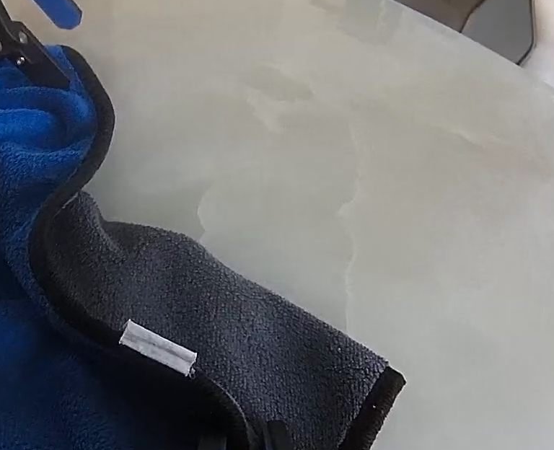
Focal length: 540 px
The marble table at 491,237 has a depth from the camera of 26 cm.
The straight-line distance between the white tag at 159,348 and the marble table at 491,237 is 19 cm.
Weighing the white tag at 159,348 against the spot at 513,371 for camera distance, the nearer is the white tag at 159,348.
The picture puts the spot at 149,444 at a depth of 13 cm.
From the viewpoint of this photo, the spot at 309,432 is 14 cm away.
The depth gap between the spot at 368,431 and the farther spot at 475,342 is 7 cm.
